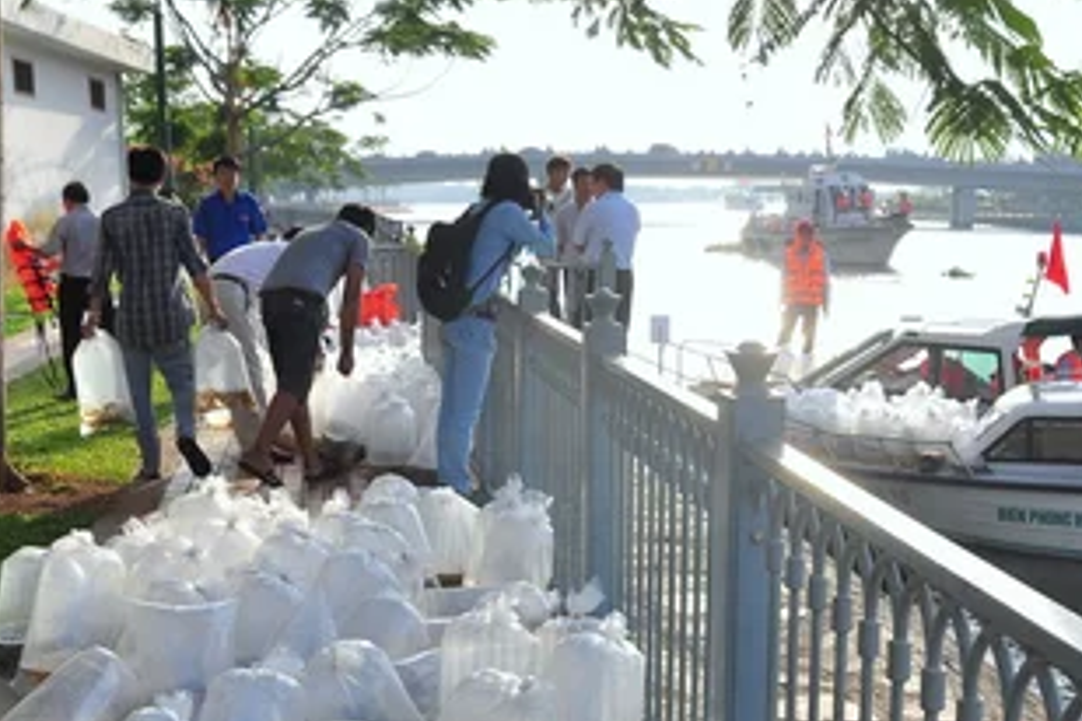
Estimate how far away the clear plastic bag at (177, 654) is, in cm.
488.3
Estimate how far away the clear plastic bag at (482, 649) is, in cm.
490.2
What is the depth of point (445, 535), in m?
6.746
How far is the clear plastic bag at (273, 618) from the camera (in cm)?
512.5
